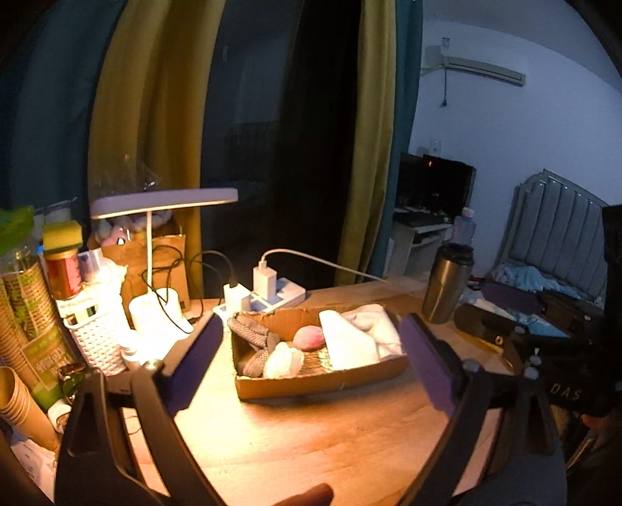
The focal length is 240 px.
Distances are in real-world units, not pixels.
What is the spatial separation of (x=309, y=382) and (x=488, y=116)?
91.24 inches

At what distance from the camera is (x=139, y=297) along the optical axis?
31.8 centimetres

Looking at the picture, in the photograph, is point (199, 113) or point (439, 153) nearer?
point (199, 113)

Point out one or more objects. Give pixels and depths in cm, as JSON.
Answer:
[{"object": "steel tumbler", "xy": [447, 282], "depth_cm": 41.6}, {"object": "crumpled white bag", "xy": [283, 360], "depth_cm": 26.6}, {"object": "white towel", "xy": [358, 341], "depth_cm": 30.0}, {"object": "lit desk lamp", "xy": [163, 202], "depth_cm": 17.6}, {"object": "pink ball", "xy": [309, 338], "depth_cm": 33.0}, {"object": "shallow cardboard box", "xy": [323, 382], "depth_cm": 27.4}]

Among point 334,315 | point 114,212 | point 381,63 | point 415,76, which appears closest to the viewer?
point 114,212

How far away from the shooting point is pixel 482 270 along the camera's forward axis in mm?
1757

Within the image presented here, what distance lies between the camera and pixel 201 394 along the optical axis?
0.872 ft

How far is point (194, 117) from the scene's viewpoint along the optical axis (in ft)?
1.196

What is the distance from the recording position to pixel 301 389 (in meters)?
0.277

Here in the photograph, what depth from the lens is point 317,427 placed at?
0.247 meters

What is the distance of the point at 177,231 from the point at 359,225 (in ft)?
2.512

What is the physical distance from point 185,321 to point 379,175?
37.02 inches

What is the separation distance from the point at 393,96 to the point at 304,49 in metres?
0.473

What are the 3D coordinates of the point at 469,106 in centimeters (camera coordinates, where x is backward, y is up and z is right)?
(-143.9, 127.1, 141.2)

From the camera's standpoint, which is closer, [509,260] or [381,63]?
[381,63]

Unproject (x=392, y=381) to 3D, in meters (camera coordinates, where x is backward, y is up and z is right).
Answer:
(-0.323, -0.208, 0.134)

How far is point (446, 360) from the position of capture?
0.244 ft

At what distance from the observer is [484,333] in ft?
0.360
